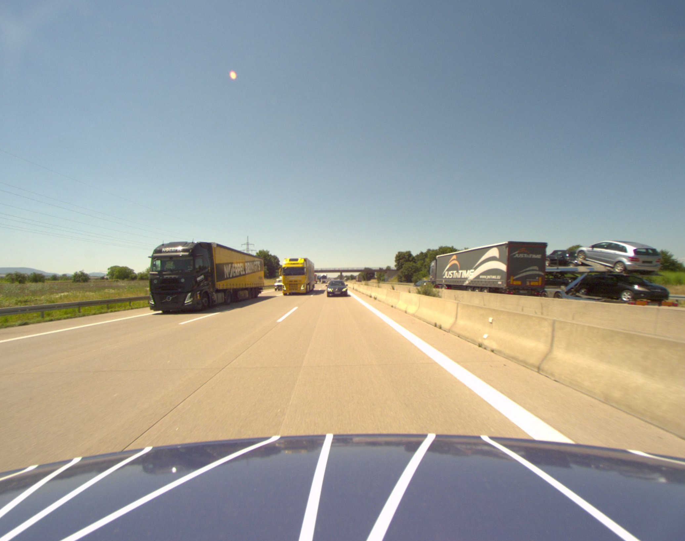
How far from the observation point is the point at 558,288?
18250mm

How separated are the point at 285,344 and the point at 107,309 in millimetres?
15518

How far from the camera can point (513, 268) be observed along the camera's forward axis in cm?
1993

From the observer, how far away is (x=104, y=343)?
324 inches

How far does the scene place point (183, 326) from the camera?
11160 millimetres

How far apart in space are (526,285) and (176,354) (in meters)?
18.9

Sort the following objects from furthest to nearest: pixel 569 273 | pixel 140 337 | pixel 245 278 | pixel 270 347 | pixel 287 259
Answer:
pixel 287 259
pixel 245 278
pixel 569 273
pixel 140 337
pixel 270 347

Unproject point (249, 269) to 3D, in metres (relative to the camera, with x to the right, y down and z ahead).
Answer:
(-8.07, -0.09, 25.52)

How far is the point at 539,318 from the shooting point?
822 centimetres

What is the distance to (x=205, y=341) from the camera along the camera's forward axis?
27.0 feet

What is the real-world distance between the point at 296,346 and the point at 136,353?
3.89 metres

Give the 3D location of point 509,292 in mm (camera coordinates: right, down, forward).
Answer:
(10936, 1466, 20443)

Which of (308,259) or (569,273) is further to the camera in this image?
(308,259)

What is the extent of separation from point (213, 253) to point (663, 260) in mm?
23514

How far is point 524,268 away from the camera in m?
18.7

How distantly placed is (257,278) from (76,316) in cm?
1469

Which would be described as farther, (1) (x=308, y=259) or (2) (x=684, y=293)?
(1) (x=308, y=259)

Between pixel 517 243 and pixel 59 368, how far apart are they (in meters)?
21.9

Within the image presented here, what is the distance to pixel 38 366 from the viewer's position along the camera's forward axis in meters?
5.96

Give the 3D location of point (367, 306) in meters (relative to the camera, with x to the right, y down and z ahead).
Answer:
(1.34, 2.09, 17.29)

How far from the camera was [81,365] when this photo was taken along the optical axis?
6.01 m

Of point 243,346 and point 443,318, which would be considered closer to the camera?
point 243,346

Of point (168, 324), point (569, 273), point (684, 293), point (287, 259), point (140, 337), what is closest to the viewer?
point (140, 337)
